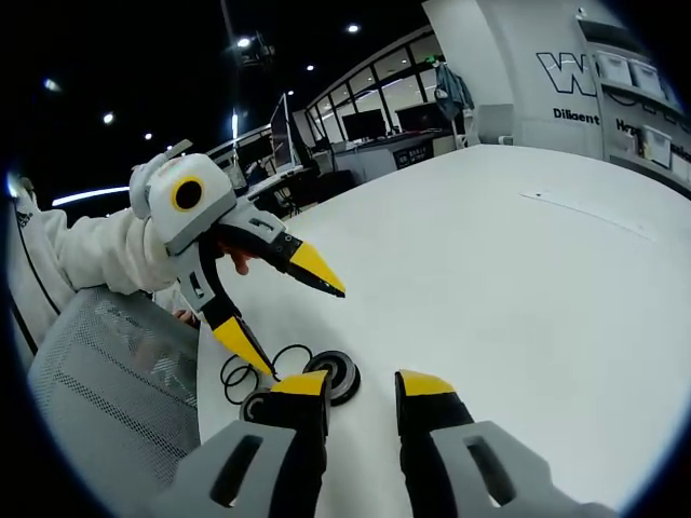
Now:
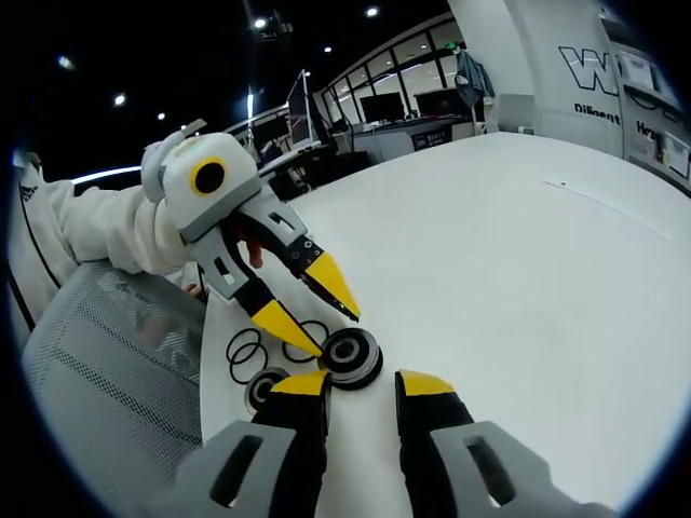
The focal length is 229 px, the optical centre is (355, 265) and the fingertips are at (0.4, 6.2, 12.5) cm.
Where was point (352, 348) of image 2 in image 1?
[332, 368]
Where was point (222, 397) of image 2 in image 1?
[218, 415]
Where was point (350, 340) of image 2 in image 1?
[330, 362]
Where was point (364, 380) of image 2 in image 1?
[344, 397]
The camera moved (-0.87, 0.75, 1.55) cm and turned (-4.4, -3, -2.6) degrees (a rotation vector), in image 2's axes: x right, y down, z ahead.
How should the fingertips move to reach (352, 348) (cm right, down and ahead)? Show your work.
In image 1: (332, 368)
Lens distortion: too large to triangulate
Estimated depth: about 14.1 cm
Right of the camera: about -0.2 cm
Down from the camera: about 5.4 cm
From the fingertips = (right, down, depth) - fingertips = (-0.2, 5.4, 14.1) - (0.4, 6.2, 12.5) = (-0.6, -0.8, 1.6) cm
If I closed now, would that point be between the fingertips? no
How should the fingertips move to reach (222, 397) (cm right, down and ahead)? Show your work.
In image 1: (218, 415)
Lens distortion: too large to triangulate
Estimated depth: about 14.7 cm
Right of the camera: about -11.3 cm
Down from the camera: about 11.4 cm
From the fingertips = (right, down, depth) - fingertips = (-11.3, 11.4, 14.7) - (0.4, 6.2, 12.5) = (-11.7, 5.2, 2.2) cm
If I closed now, would that point be between the fingertips? no
